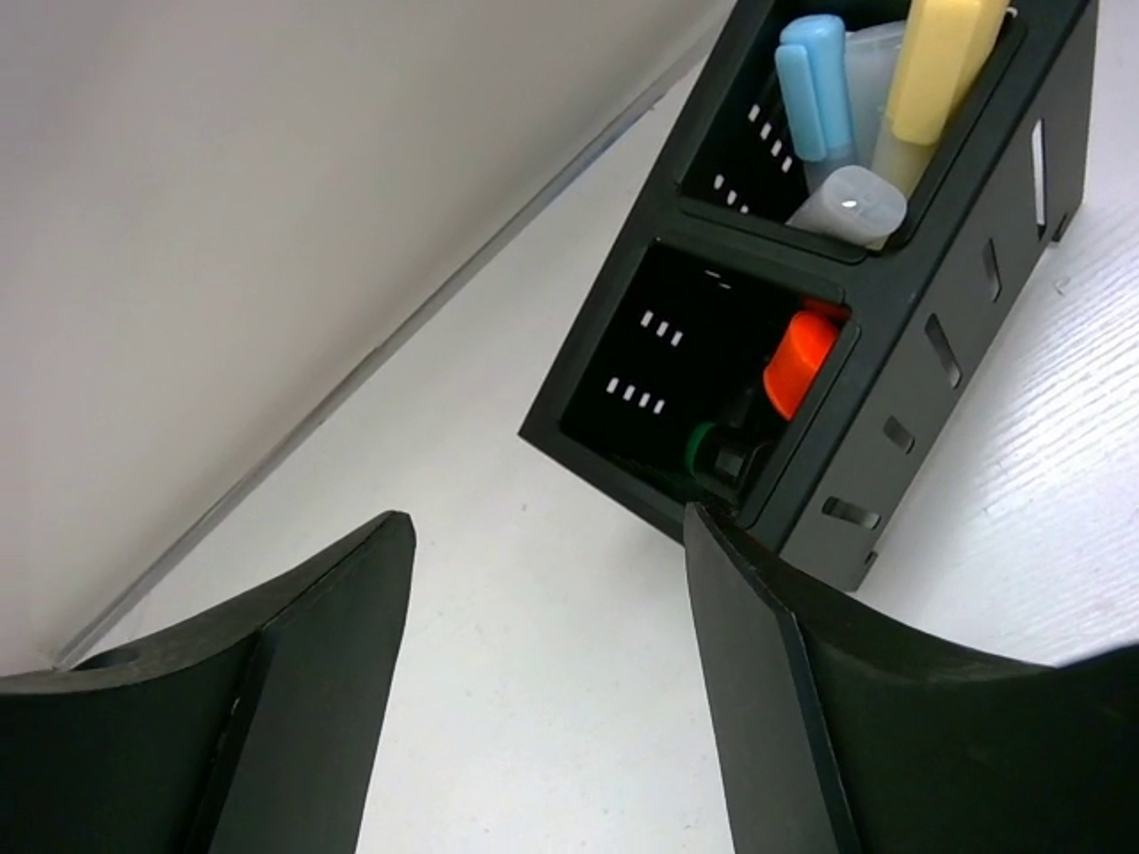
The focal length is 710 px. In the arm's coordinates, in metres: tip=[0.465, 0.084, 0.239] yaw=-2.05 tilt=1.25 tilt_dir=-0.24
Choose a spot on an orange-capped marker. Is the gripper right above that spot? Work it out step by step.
Orange-capped marker: at (801, 360)
Spot straight below the gripper: (834, 585)
Offset right in the picture ≈ 0.029 m, after correcting for the viewing angle (in raw pixels, the point is left of the landing spot)
Offset up in the picture ≈ 0.062 m
Picture right, in the arm's axes = (cos(yaw), sin(yaw)) = (cos(-2.05), sin(-2.05)) = (-0.461, -0.887)
Picture up, in the arm's axes = (-sin(yaw), cos(yaw)) = (0.887, -0.461)
Move = offset right × picture right + offset up × picture up = 0.029 × (-0.461, -0.887) + 0.062 × (0.887, -0.461) = (0.042, -0.054) m
New position = tip + move = (0.465, 0.084) + (0.042, -0.054) = (0.507, 0.030) m
Distance to move = √(0.042² + (-0.054)²) = 0.068 m
Lined up (within 0.02 m)? 0.068 ≥ 0.02, so no
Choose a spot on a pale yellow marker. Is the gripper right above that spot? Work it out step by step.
Pale yellow marker: at (942, 63)
Spot straight below the gripper: (834, 585)
Offset right in the picture ≈ 0.084 m
Offset up in the picture ≈ 0.127 m
Picture right, in the arm's axes = (cos(yaw), sin(yaw)) = (cos(-2.05), sin(-2.05)) = (-0.461, -0.887)
Picture up, in the arm's axes = (-sin(yaw), cos(yaw)) = (0.887, -0.461)
Move = offset right × picture right + offset up × picture up = 0.084 × (-0.461, -0.887) + 0.127 × (0.887, -0.461) = (0.074, -0.133) m
New position = tip + move = (0.465, 0.084) + (0.074, -0.133) = (0.539, -0.049) m
Distance to move = √(0.074² + (-0.133)²) = 0.152 m
Lined up (within 0.02 m)? 0.152 ≥ 0.02, so no
